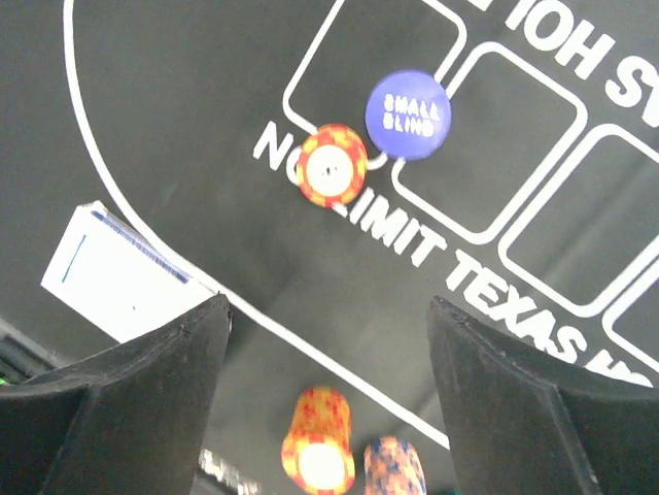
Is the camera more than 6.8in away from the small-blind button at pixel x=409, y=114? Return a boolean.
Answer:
True
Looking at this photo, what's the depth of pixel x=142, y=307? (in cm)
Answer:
I'd estimate 27.4cm.
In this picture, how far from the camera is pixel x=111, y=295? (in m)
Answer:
0.275m or so.
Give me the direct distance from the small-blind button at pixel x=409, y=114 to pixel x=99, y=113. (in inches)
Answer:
approx 7.9in
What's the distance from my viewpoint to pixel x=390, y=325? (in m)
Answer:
Looks like 0.268m.
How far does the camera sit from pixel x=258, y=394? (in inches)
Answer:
Approximately 11.8in.
